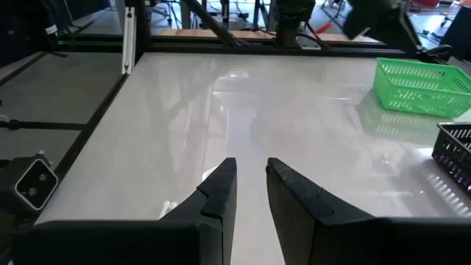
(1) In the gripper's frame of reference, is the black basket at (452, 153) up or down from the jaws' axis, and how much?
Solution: Shift 8.0 cm down.
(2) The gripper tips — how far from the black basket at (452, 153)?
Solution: I estimate 33.7 cm.
